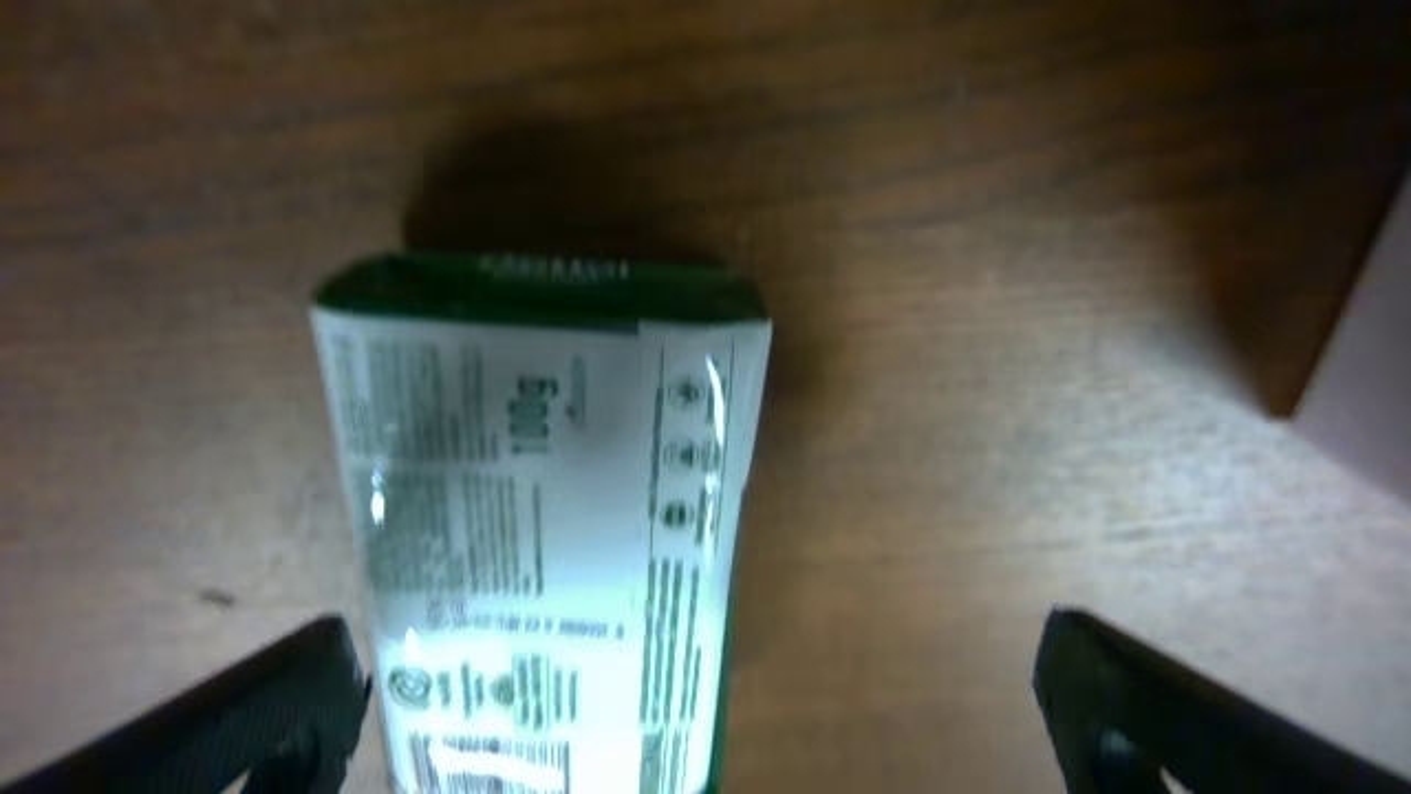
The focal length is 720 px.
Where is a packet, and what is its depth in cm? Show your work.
Pixel: (541, 550)
Edge pixels: (351, 522), (739, 522)
Size in the image = 739 - 351 = 388 px
Physical size ≈ 5.2 cm
Depth = focal length × physical size / size in the image = 720 × 5.2 / 388 = 9.6 cm
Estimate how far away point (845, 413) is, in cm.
12.2
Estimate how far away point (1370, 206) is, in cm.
10.9
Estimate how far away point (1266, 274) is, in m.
0.113
